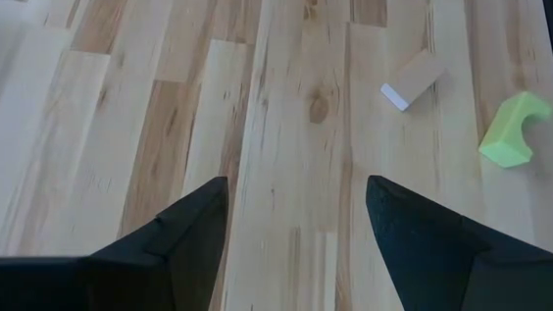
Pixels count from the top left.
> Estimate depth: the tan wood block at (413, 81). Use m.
0.299 m
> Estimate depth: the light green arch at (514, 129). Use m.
0.275 m
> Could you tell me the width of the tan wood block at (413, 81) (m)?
0.029 m
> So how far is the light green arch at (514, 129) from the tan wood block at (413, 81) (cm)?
9.4 cm
